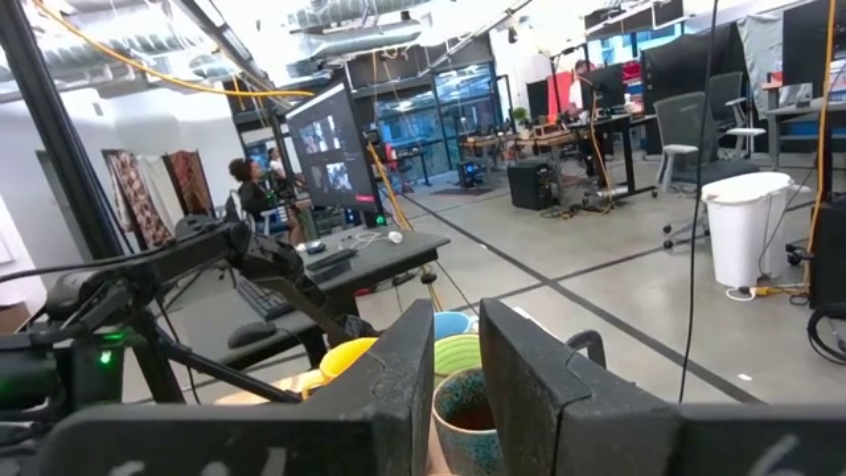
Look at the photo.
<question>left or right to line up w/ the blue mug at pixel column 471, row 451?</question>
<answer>right</answer>
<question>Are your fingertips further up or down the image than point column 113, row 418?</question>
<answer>up</answer>
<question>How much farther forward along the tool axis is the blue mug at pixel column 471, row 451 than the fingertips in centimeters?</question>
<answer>16.7 cm</answer>
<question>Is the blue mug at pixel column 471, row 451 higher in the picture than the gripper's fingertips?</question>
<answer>no</answer>
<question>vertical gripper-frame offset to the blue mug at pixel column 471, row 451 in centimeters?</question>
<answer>down: 22.5 cm</answer>
